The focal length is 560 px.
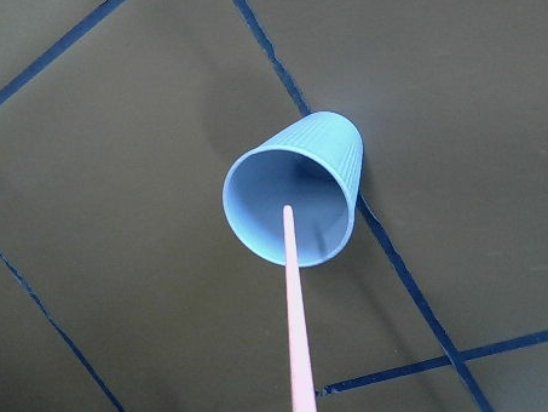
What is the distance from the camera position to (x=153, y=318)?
581mm

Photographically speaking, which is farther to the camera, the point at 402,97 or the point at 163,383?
the point at 163,383

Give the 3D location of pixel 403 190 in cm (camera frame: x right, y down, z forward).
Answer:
(9.8, -1.2, 42.7)

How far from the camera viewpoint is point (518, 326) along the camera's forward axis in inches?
17.62

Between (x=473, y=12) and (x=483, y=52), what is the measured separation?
0.088 ft

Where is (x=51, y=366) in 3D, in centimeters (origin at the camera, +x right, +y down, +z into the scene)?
(-26.8, 19.3, 67.7)

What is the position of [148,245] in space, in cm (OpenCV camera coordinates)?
(-12.1, 3.8, 53.7)

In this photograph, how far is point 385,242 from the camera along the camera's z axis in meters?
0.452

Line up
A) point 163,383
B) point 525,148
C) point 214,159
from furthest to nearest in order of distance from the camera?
point 163,383 > point 214,159 > point 525,148

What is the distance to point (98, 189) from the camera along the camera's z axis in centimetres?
52.6

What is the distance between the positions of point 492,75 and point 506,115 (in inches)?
1.15

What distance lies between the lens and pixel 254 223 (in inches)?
14.77

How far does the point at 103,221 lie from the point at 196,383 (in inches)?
8.00

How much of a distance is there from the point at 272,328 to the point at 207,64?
253 mm

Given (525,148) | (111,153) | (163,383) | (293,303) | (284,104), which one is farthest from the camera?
(163,383)

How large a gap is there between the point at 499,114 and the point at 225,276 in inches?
10.85

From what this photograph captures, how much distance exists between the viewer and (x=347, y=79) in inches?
15.79

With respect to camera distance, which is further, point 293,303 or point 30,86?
point 30,86

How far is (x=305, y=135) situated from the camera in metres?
0.349

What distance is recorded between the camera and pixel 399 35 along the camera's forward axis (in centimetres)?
37.6

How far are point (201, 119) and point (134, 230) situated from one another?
0.472 feet

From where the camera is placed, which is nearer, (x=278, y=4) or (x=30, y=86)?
(x=278, y=4)

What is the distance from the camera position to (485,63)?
367 mm
